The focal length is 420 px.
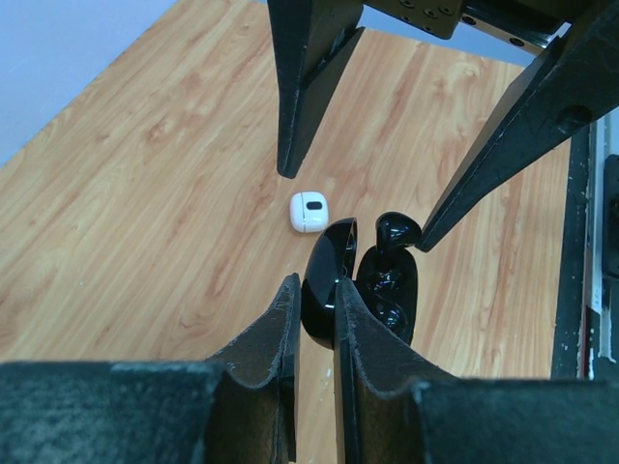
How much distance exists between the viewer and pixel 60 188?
0.541 metres

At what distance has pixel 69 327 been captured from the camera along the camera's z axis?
442mm

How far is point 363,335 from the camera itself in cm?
9.2

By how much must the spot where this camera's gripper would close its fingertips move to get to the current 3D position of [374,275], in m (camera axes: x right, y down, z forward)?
(0.021, -0.002, 0.008)

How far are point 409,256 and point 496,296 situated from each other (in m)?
0.350

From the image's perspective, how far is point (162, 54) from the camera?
69.0 cm

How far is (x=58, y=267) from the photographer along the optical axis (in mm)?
479

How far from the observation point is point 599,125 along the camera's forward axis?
0.610m

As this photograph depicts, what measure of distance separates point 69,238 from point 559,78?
20.85 inches

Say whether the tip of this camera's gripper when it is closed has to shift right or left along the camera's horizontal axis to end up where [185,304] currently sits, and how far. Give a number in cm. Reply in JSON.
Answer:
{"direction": "left", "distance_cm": 13.8}

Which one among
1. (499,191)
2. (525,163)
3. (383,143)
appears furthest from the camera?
(383,143)

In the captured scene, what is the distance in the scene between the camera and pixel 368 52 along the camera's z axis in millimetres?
698

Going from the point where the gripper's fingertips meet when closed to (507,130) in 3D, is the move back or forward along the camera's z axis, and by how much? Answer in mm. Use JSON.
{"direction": "back", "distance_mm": 28}

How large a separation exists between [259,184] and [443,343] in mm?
295

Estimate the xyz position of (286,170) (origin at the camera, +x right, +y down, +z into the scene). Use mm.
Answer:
(-9, -25, 173)

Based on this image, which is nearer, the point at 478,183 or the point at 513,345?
the point at 478,183

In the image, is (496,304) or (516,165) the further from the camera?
(496,304)

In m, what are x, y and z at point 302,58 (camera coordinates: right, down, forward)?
(-0.002, -0.056, 0.135)

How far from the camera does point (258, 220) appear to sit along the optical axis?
1.687 ft

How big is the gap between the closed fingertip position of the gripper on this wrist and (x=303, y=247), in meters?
0.346

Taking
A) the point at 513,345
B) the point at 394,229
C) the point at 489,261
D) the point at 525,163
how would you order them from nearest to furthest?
the point at 525,163 < the point at 394,229 < the point at 513,345 < the point at 489,261

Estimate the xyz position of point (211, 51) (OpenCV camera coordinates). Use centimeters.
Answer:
(-16.1, -29.7, 69.4)

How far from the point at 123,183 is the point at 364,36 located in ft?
1.539

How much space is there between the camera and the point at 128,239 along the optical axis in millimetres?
500

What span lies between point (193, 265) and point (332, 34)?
1.242 feet

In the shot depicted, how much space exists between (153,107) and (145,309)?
1.049 ft
